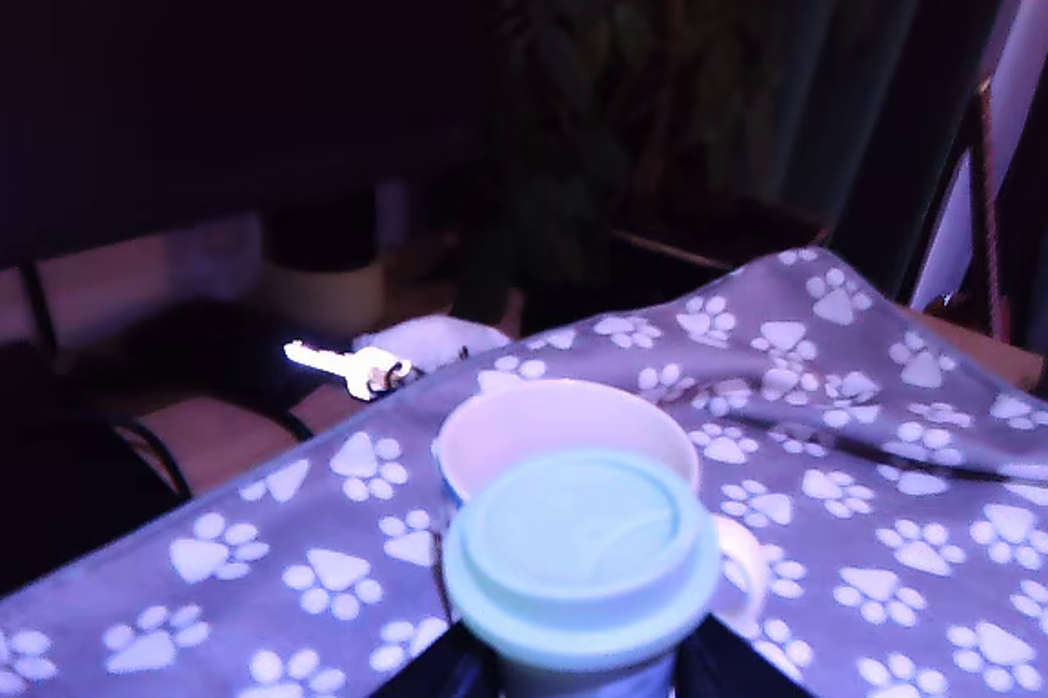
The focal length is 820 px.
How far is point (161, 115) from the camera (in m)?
0.28
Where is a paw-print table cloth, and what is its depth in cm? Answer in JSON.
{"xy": [934, 513], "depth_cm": 37.0}
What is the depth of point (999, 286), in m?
1.15
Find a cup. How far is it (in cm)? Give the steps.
Position in the image: (583, 560)
Endpoints: (497, 652), (717, 543)
Span in pixels = sqrt((717 - 497)^2 + (652 - 543)^2) = 246 px
Physical span ≈ 3.1 cm
Distance = focal length * physical span / span in pixels = 820 * 3.1 / 246 = 10.3 cm
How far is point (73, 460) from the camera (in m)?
0.34
